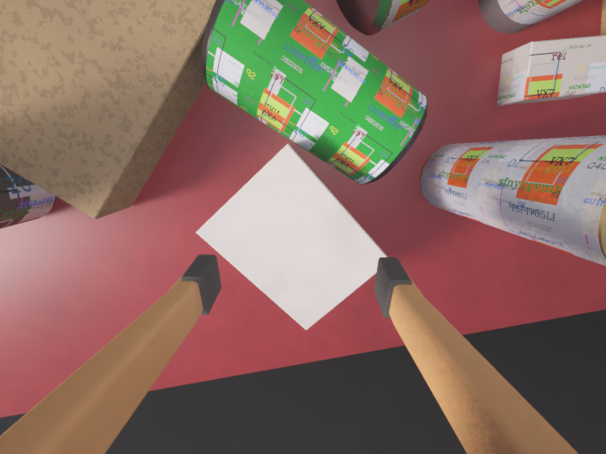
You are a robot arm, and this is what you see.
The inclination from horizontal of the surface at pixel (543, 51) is 0°.
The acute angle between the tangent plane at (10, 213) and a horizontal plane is 89°.
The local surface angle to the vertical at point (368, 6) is 0°.
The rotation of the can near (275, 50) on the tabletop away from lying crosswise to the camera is 31°.
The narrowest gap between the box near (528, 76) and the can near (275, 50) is 0.082 m.
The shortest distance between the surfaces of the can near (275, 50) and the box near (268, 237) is 0.004 m.
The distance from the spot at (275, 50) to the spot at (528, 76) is 0.177 m.
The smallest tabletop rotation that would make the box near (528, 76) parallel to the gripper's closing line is 6°.
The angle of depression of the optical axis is 73°.
